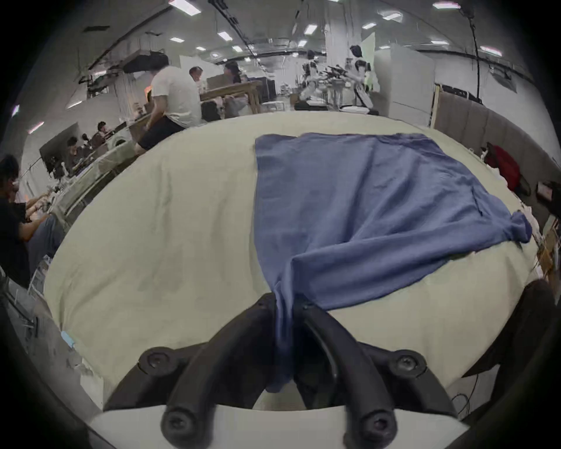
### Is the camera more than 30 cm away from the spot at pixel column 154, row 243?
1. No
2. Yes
1. No

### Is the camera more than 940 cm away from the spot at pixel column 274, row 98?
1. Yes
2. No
2. No

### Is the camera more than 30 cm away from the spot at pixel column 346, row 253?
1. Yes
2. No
2. No

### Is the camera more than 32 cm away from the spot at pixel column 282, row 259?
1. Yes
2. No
2. No

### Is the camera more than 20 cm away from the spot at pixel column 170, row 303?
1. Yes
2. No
2. No

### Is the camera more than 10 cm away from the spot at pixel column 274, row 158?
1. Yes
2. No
1. Yes

